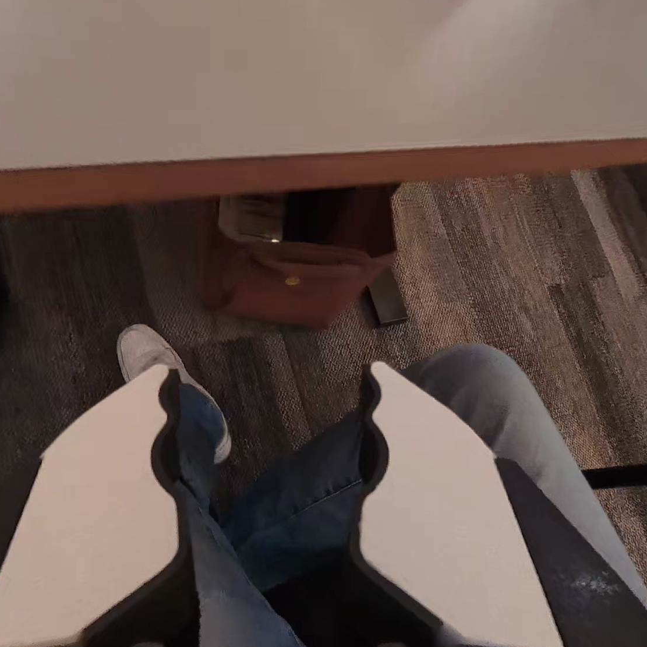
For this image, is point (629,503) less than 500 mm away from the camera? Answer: No.
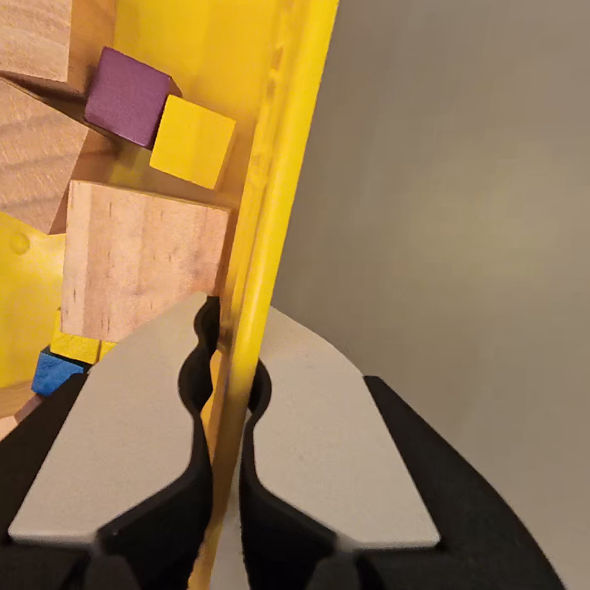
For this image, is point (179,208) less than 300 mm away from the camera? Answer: Yes.
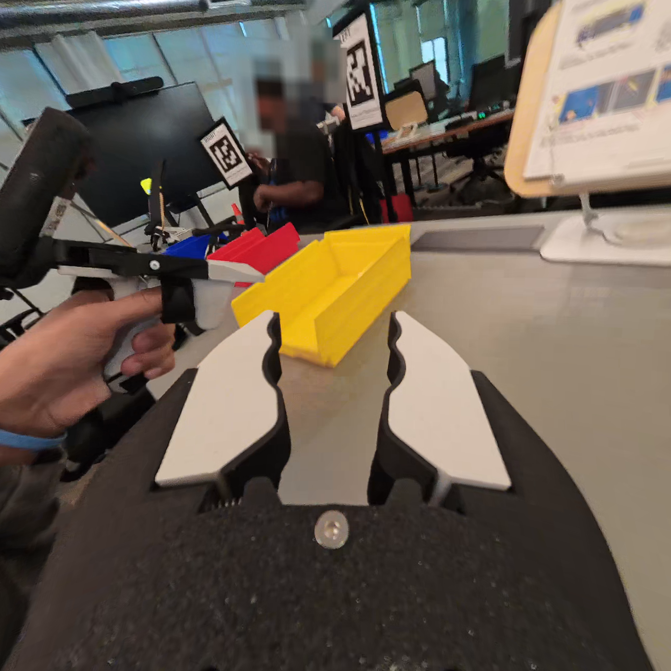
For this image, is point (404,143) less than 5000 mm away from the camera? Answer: Yes.
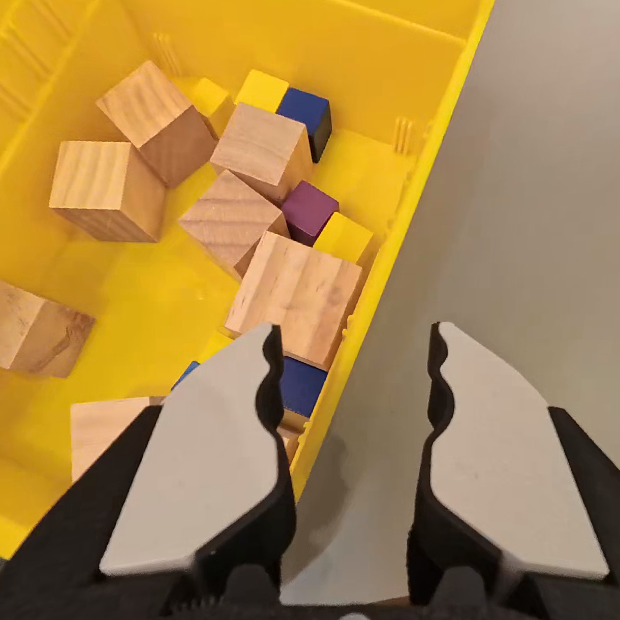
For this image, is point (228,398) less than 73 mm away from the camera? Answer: No.
